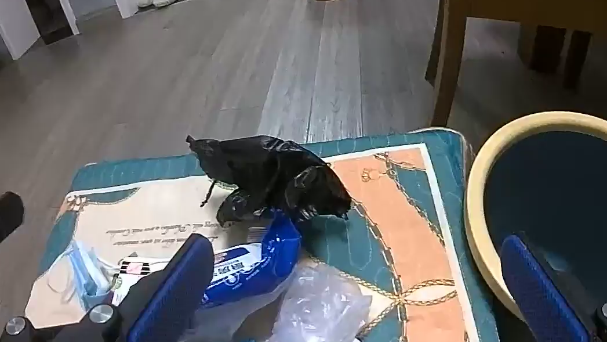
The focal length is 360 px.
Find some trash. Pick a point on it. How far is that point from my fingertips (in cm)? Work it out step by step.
Where the fingertips would meet: pixel (360, 239), depth ≈ 12.9 cm
Trash: pixel (273, 172), depth ≈ 26.5 cm
Forward = object depth - fingertip depth = 26.5 - 12.9 = 13.6 cm
Right of the fingertips ≈ -6.5 cm
Down from the fingertips ≈ -1.2 cm
Straight-line distance = sqrt(forward^2 + right^2 + down^2) = sqrt(13.6^2 + (-6.5)^2 + (-1.2)^2) = 15.1 cm
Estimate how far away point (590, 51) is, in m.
0.924
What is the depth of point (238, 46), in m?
1.087
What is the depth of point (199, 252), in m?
0.093
